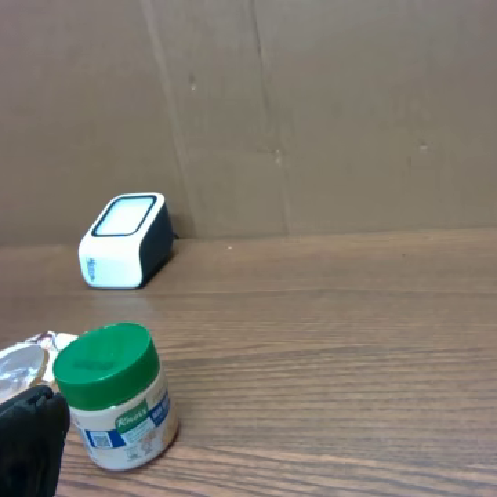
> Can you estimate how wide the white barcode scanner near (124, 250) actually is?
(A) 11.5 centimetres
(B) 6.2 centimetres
(A) 11.5 centimetres
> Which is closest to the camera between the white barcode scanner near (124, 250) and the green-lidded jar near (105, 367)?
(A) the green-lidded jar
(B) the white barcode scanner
(A) the green-lidded jar
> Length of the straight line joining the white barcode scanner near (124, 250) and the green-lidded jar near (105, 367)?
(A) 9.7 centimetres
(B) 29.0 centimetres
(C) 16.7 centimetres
(B) 29.0 centimetres
